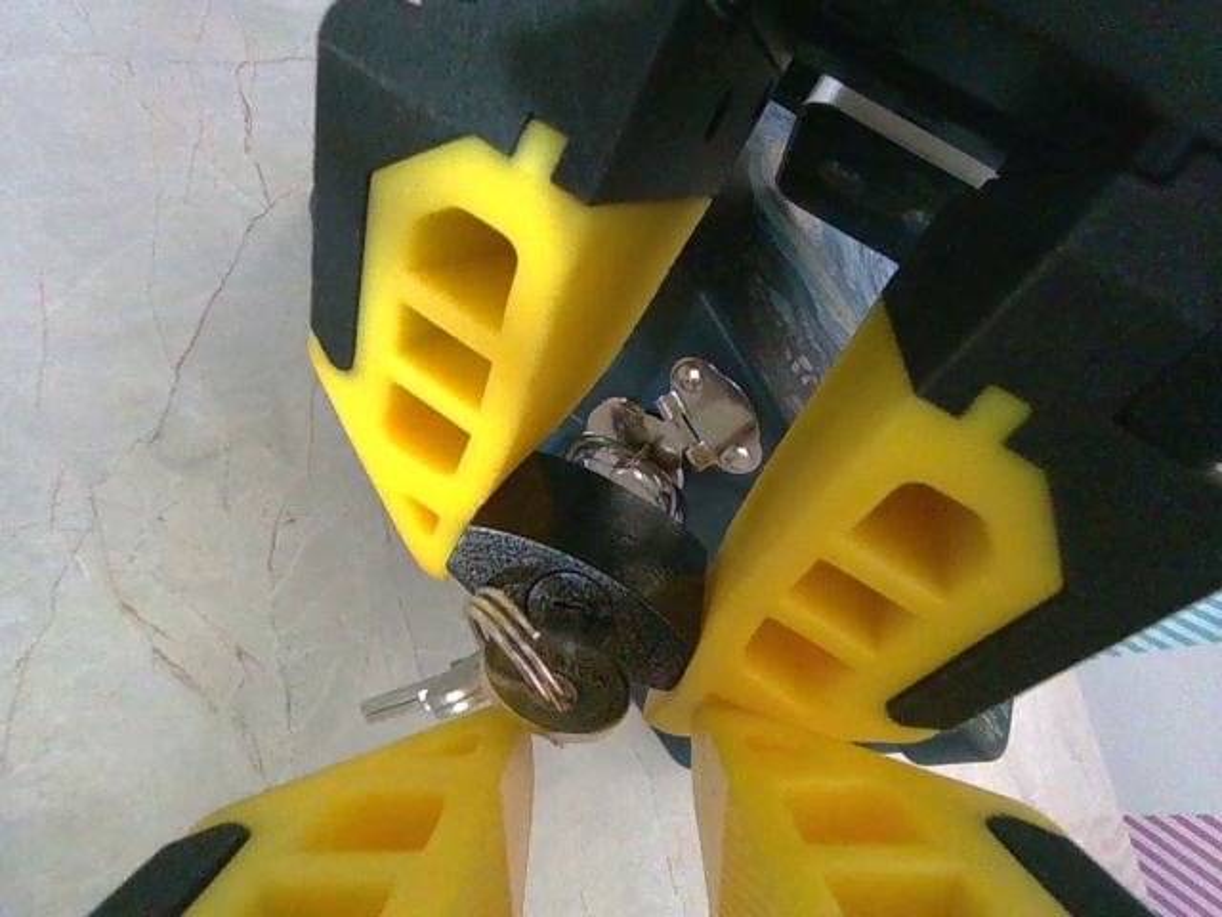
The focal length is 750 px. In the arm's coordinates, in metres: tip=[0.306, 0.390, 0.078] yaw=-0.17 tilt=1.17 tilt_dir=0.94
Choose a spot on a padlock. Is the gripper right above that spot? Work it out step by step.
Padlock: at (594, 570)
Spot straight below the gripper: (614, 744)
Error right in the picture ~ -0.019 m
Error up in the picture ~ 0.014 m
Picture right, in the arm's axes = (cos(yaw), sin(yaw)) = (cos(-0.17), sin(-0.17)) = (0.986, -0.169)
Picture up, in the arm's axes = (-sin(yaw), cos(yaw)) = (0.169, 0.986)
Move = error right * picture right + error up * picture up = -0.019 * (0.986, -0.169) + 0.014 * (0.169, 0.986) = (-0.016, 0.017) m
Target = tip + move = (0.306, 0.390) + (-0.016, 0.017) = (0.290, 0.407) m
Length of the move = sqrt((-0.016)**2 + 0.017**2) = 0.023 m
Lined up (within 0.02 m)? 0.023 >= 0.02, so no
